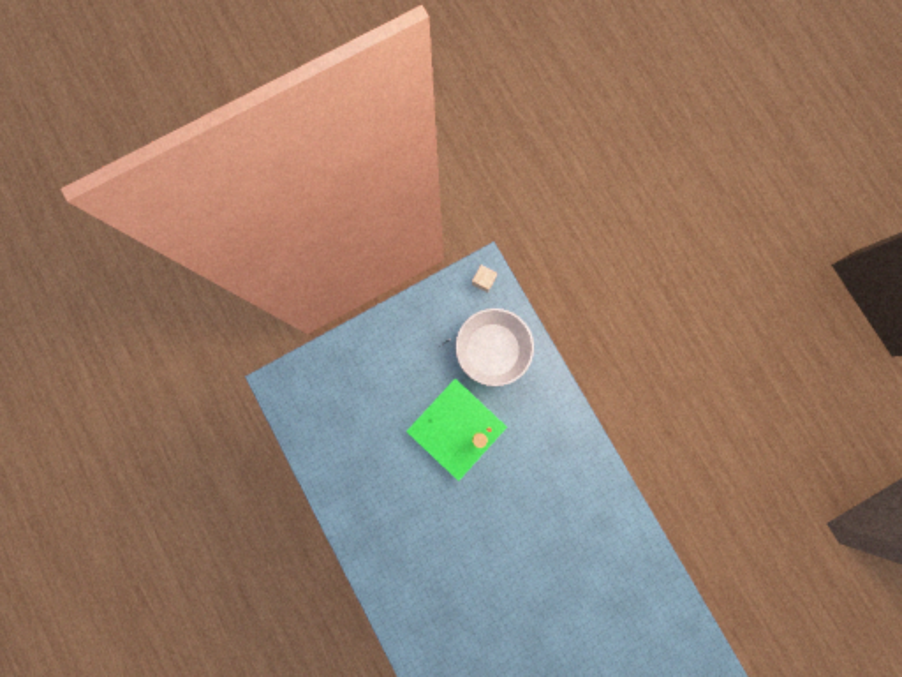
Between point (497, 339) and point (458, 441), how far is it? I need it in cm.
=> approx. 20 centimeters
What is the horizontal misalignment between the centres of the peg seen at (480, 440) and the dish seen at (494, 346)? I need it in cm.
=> approx. 16 centimeters
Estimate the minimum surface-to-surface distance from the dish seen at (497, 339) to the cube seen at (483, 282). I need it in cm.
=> approx. 4 centimeters
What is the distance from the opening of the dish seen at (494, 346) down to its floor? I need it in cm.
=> approx. 5 centimeters
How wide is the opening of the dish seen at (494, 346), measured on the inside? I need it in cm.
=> approx. 13 centimeters
